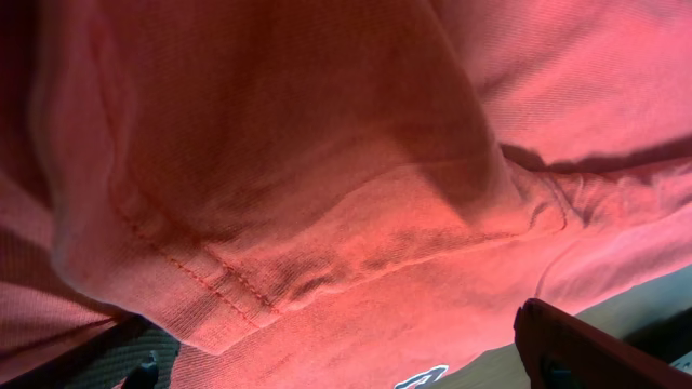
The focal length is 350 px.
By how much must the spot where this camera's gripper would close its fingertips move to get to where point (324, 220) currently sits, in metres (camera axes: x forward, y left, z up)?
(0.002, 0.006, 0.027)

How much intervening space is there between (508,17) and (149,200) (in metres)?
0.107

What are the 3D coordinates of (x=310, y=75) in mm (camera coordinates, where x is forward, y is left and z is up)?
(78, 8, 27)

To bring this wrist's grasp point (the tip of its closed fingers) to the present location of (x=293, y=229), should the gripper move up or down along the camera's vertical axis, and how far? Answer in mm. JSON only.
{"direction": "up", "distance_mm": 25}

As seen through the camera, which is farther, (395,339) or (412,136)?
(395,339)

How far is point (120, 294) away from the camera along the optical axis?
0.266ft

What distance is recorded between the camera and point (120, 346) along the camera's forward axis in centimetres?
7.1

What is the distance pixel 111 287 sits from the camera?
80 mm

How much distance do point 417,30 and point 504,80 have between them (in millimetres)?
46

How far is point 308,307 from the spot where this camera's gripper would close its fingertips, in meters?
0.031

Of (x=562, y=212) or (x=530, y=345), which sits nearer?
(x=530, y=345)

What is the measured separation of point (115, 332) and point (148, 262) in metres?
0.015

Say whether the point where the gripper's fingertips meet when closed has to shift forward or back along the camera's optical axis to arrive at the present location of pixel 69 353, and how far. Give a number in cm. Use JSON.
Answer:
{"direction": "back", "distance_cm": 3.1}

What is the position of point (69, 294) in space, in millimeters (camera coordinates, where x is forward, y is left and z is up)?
(85, 68, -24)

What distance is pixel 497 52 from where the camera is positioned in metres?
0.104

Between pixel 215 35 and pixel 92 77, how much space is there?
25mm

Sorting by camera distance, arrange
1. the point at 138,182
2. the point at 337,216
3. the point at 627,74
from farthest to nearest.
the point at 627,74
the point at 337,216
the point at 138,182

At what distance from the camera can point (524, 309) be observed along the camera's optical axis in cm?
9.2

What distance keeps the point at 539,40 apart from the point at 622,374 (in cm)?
9.4

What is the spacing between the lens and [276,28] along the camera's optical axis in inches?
2.86

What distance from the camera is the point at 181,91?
0.073 m

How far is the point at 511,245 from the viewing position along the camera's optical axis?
0.151 m

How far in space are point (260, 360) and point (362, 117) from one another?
94 mm

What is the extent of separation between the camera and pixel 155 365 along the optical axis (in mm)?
84

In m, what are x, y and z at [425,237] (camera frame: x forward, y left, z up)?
(0.115, -0.025, -0.014)

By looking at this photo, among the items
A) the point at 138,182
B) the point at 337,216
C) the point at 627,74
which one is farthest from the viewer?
the point at 627,74

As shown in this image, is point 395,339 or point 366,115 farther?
point 395,339
